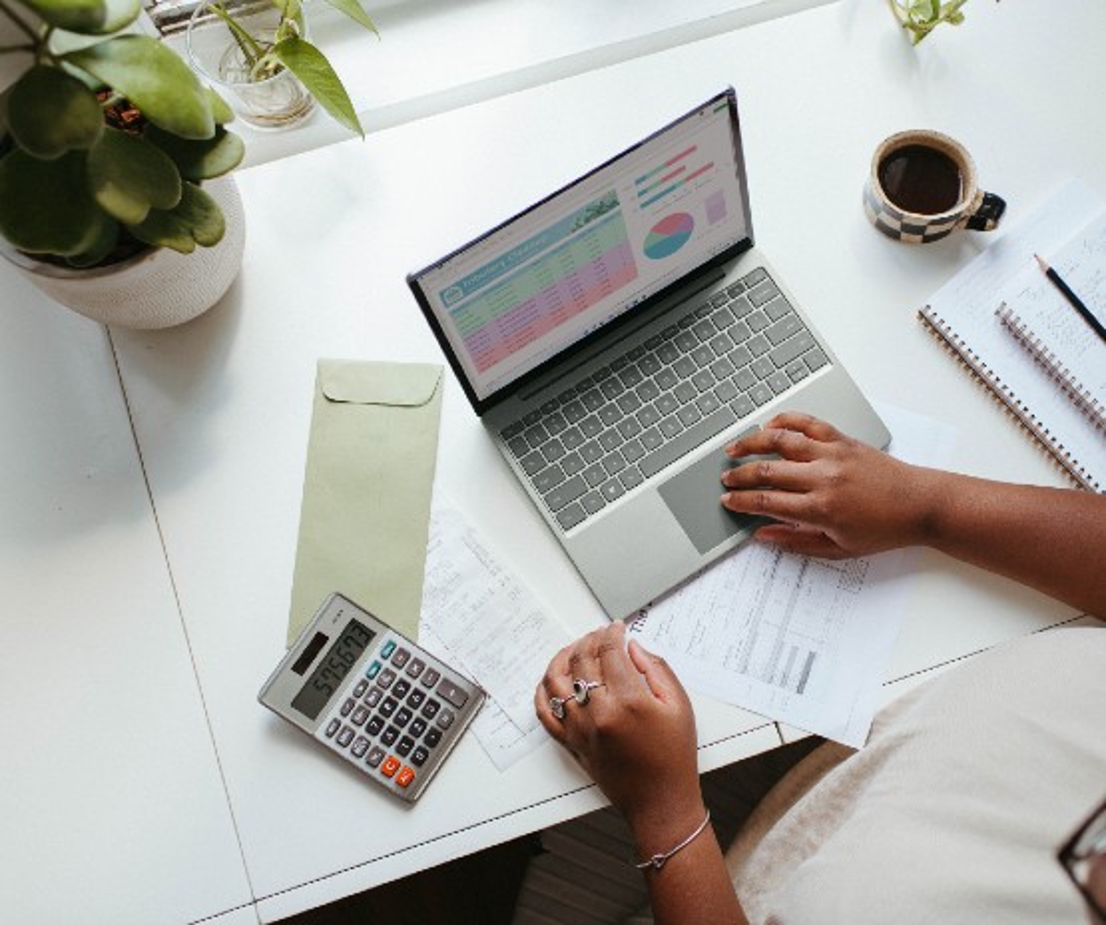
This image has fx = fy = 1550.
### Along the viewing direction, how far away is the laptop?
That's 4.3 feet.

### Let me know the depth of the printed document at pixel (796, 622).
It's about 4.1 feet away.

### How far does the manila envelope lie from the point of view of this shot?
Roughly 4.2 feet.

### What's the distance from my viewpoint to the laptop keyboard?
Looks like 4.2 feet.

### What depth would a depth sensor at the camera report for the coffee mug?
That's 4.3 feet.

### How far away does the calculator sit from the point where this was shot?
4.0 feet.

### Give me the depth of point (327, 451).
Maybe 4.2 feet.

